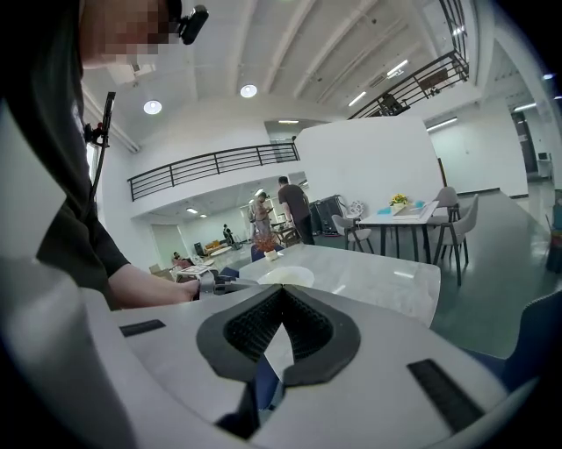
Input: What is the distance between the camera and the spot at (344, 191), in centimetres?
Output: Somewhere near 345.4 cm.
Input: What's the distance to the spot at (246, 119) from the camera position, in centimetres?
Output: It's about 423.0 cm away.
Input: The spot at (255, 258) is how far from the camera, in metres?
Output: It's roughly 1.347 m from the lens.
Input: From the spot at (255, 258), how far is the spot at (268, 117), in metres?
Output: approx 5.543 m
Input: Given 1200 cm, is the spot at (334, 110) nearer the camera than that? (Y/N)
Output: Y.
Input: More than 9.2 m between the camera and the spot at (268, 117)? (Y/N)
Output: N.
